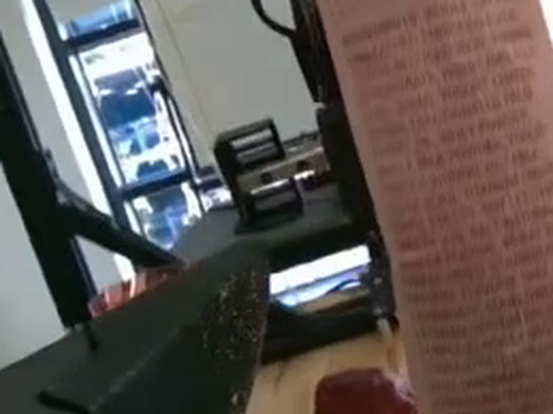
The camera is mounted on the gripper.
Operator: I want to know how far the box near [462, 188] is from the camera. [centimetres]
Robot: Roughly 13.3 cm.
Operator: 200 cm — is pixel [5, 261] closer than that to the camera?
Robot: No.
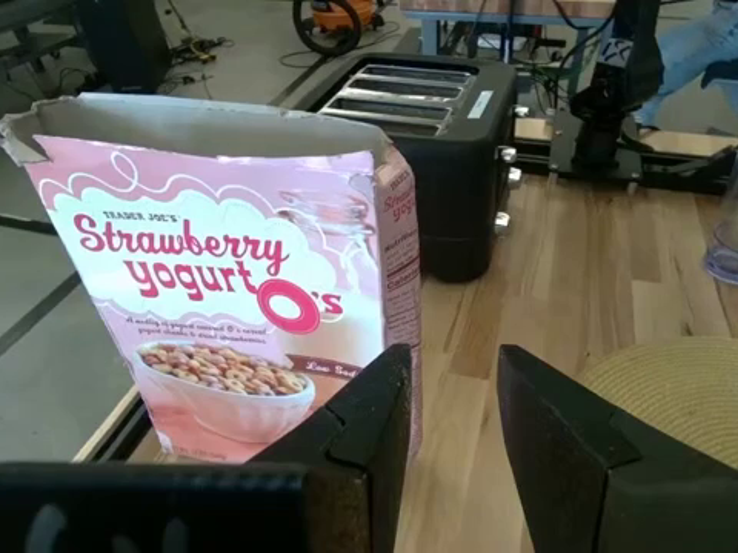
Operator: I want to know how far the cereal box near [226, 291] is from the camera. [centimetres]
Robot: Roughly 29.0 cm.
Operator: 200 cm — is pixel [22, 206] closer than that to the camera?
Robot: No.
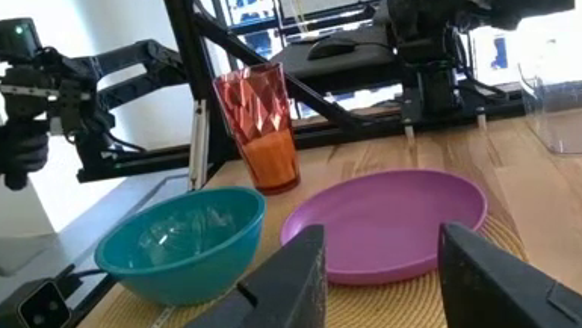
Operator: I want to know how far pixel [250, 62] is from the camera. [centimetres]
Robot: Roughly 75.3 cm.
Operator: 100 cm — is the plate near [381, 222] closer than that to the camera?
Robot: Yes.
